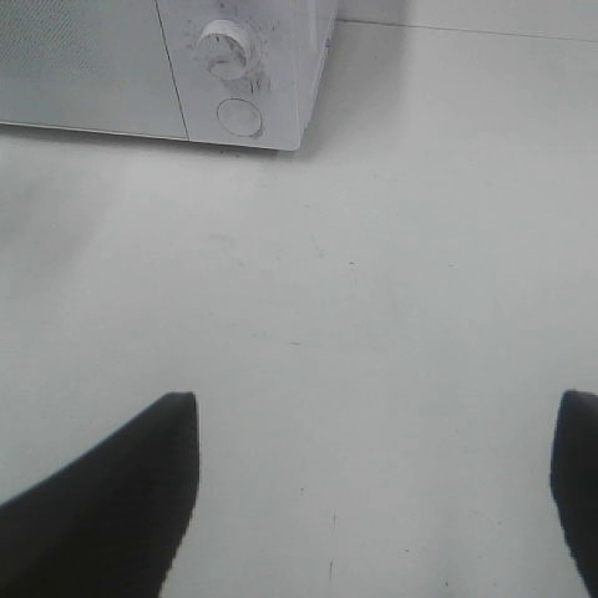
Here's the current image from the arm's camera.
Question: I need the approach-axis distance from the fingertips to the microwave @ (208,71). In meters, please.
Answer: 0.390 m.

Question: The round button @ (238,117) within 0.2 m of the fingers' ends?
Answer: No.

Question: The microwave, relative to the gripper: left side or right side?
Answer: Left.

